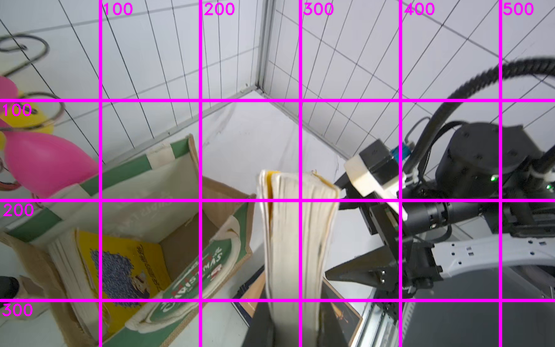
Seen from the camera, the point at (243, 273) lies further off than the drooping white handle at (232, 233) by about 16.1 cm.
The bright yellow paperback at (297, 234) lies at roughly 6.6 cm from the camera.
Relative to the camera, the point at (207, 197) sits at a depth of 40.8 cm.
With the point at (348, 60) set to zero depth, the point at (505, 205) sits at -39.4 cm.
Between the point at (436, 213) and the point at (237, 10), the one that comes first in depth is the point at (436, 213).
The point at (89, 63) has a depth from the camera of 44.6 cm.
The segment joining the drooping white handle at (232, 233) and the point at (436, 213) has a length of 27.7 cm.
